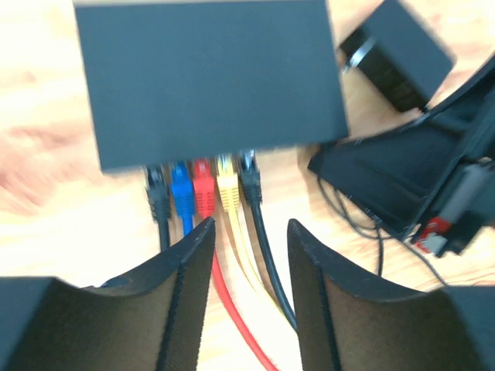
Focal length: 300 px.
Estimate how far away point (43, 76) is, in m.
0.187
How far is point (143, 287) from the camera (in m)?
0.070
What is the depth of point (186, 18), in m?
0.182
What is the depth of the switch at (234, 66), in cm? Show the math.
True size ≈ 15.6 cm
Edge pixels: (88, 87), (334, 52)
Apparent size = √((334 - 88)² + (87 - 52)²) = 248 px
Distance from the camera = focal length · true size / apparent size = 300 · 15.6 / 248 = 18.9 cm
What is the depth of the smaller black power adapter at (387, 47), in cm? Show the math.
True size ≈ 7.1 cm
Edge pixels: (362, 22), (434, 94)
Apparent size = √((434 - 362)² + (94 - 22)²) = 102 px
Distance from the camera = focal length · true size / apparent size = 300 · 7.1 / 102 = 20.9 cm
